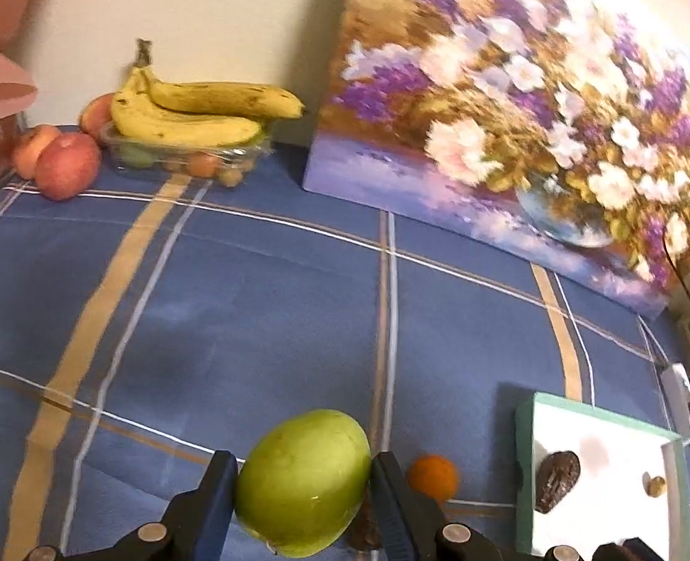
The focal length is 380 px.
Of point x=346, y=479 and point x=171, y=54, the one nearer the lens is point x=346, y=479.
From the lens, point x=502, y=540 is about 21.8 cm away.
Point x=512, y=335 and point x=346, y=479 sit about 30.3 cm from each other.
